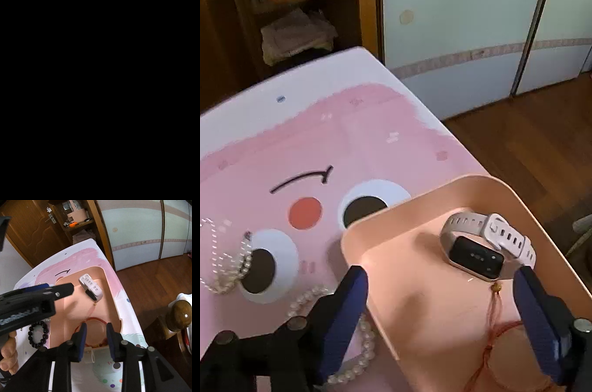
[request] I'm trying to tell which is farther from the camera, the pink tray @ (391, 222) or the cartoon tablecloth @ (299, 143).
[reply] cartoon tablecloth
[request] Camera distance of the spot at (559, 13) (centimeters)? Number only.
[reply] 92.1
[request] The cartoon tablecloth @ (299, 143) is how far from the pink tray @ (391, 222) (centimeters)? Number only.
[reply] 16.4
[request] Camera-to-spot at (238, 164) range (centimeters)? Number only.
[reply] 27.9
[request] Estimate how far from the lens the spot at (582, 289) is. Use centimeters. Number only.
[reply] 14.0
[request] Which one is closer to the lens, the spot at (347, 136) or the spot at (275, 264), in this image?
[reply] spot at (275, 264)
[request] Along the viewing direction, how far away is the spot at (554, 128) (centimeters)? Number only.
[reply] 122.3
[request] Work out how far the spot at (438, 10) is from the camera's viewpoint. Use centimeters. Number only.
[reply] 73.6
